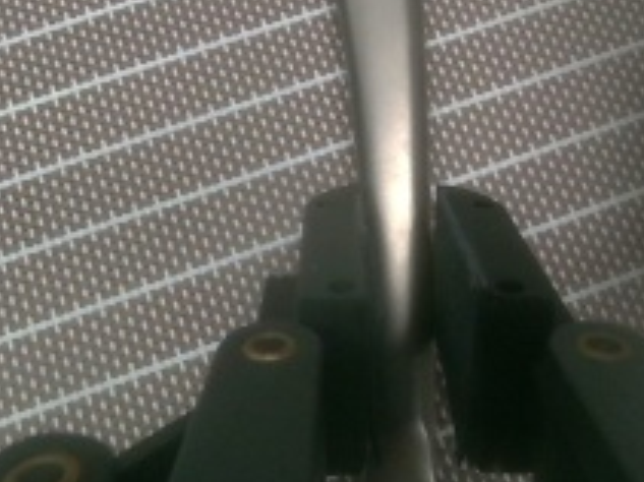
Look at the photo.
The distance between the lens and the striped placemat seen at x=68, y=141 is 5in.
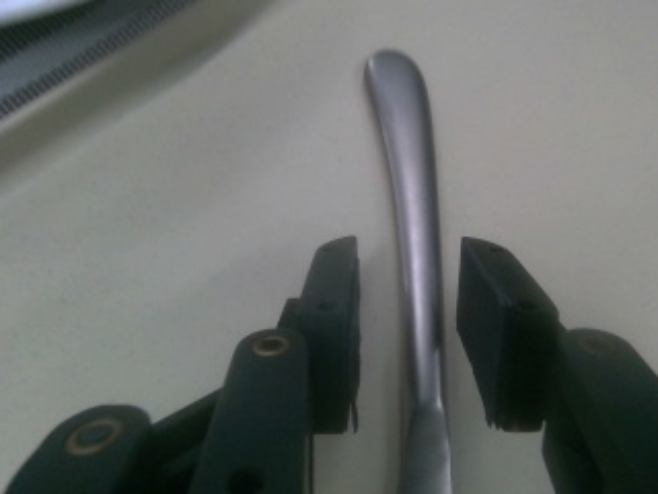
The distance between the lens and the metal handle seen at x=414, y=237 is 5in.
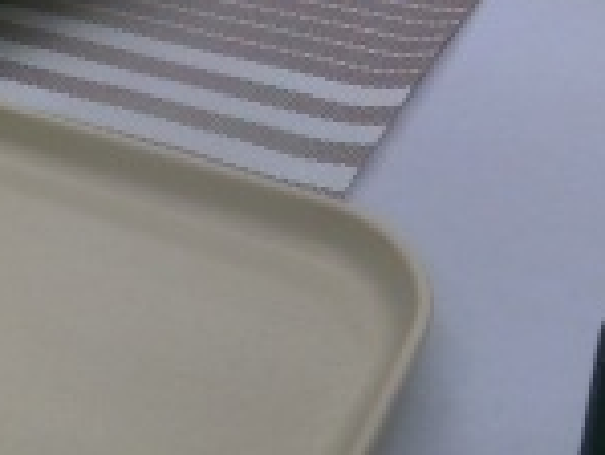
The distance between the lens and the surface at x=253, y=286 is 8in.
